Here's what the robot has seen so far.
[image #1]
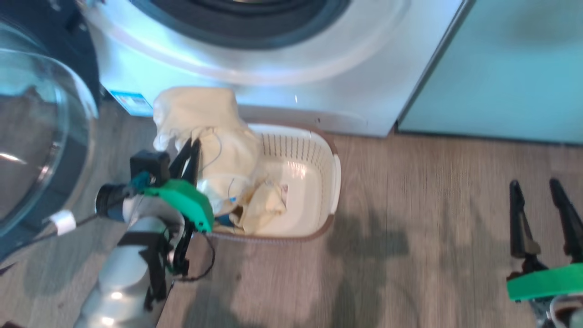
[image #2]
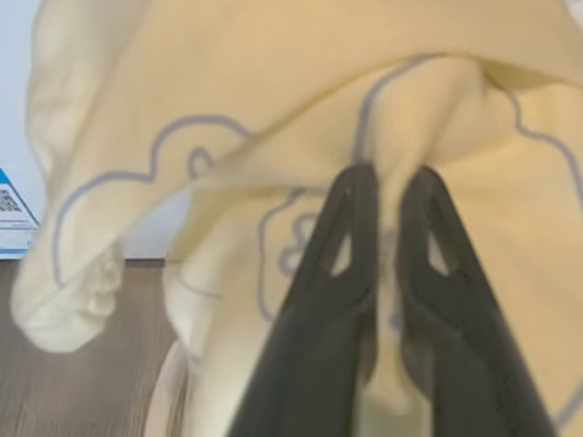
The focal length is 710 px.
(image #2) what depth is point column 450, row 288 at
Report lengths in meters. 0.078 m
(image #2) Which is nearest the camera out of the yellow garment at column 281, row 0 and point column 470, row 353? point column 470, row 353
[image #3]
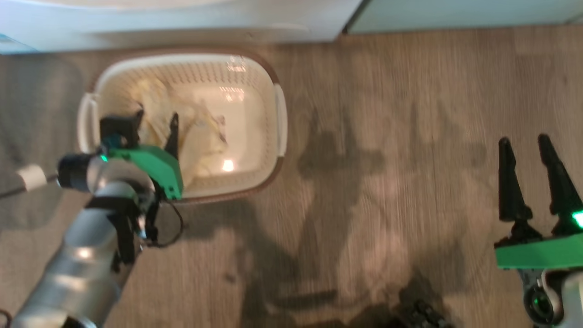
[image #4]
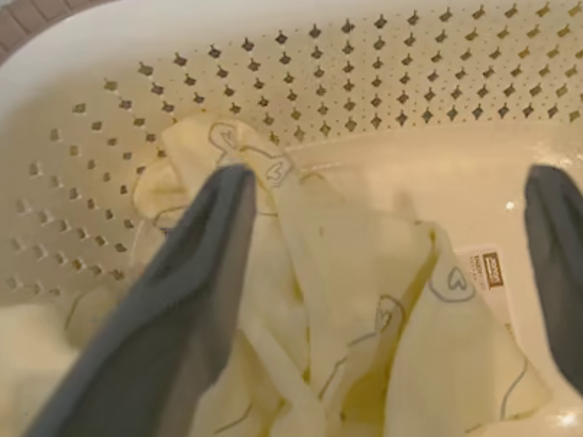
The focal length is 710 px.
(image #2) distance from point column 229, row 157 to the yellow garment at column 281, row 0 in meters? 0.025 m
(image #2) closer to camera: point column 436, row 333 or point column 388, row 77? point column 436, row 333
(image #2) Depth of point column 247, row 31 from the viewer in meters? 0.105 m
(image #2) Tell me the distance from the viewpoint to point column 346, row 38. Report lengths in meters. 0.101 m
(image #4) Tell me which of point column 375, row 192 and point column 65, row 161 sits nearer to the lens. point column 65, row 161
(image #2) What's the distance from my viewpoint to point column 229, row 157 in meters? 0.105 m
